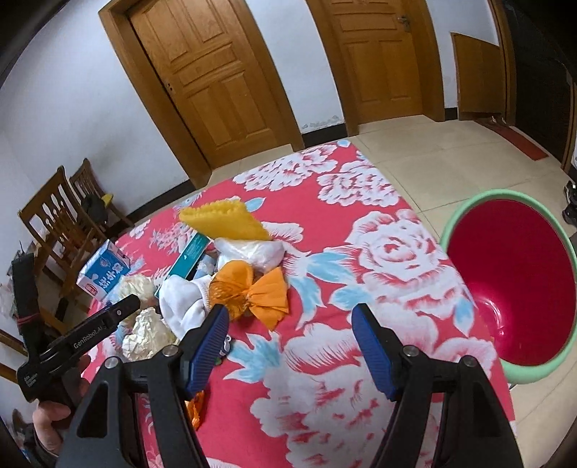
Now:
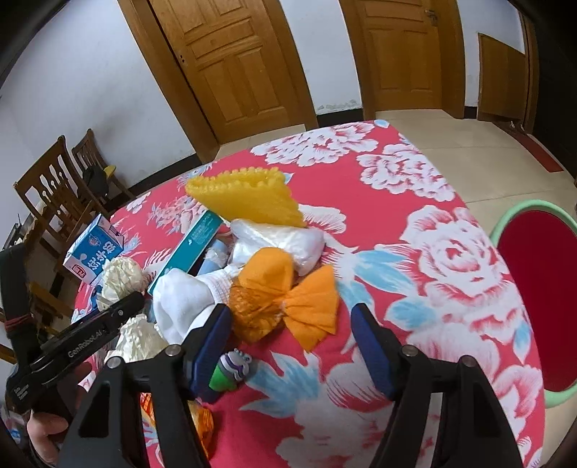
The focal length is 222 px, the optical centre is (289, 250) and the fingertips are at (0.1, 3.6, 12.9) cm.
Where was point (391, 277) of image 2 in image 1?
[335, 271]
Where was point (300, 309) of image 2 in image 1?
[260, 296]
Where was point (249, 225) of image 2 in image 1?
[227, 241]
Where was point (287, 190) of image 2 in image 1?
[250, 214]
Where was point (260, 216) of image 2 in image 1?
[235, 234]
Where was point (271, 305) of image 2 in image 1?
[239, 295]
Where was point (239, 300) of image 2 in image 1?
[216, 289]
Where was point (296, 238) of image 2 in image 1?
[259, 248]
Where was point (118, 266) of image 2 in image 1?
[129, 282]
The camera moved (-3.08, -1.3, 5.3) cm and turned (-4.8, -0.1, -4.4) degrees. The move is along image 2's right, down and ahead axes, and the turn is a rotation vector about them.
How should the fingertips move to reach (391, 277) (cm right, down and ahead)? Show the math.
In image 1: (335, 271)
Lens distortion: too large to triangulate
Depth by eye ≈ 14.3 cm
Right of the camera ≈ 7.1 cm
Down from the camera ≈ 1.9 cm
From the fingertips = (right, down, depth) - fingertips = (7.1, 1.9, 14.3) - (0.1, 3.6, 12.9) = (7.0, -1.7, 1.4) cm
Between the fingers? no
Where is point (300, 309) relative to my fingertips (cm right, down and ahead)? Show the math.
In image 1: (260, 296)
Lens distortion: small
With the camera's turn undone = (260, 296) rotated by (4.8, 0.1, 4.4) degrees = (258, 275)
Disparity in x = 258 - 300 = -42 px
Pixels from centre = 258 - 289 = -31 px
Depth = (focal length · move right - pixels from centre · move ahead) / disparity = (222 · (-3.08) - (-31) · 5.3) / (-42) = (-683.76 - (-164.3)) / (-42) = -519.46 / (-42) = 12.4 cm
Right of the camera = (x - centre x) · depth / focal length = (300 - 289) · 12.4 / 222 = 0.6 cm
Down from the camera = (y - centre y) · depth / focal length = (309 - 250) · 12.4 / 222 = 3.3 cm
From the fingertips = (right, down, depth) - fingertips = (0.6, 3.3, 12.4) - (0.1, 3.6, 12.9) = (0.5, -0.3, -0.5) cm
Between the fingers? yes
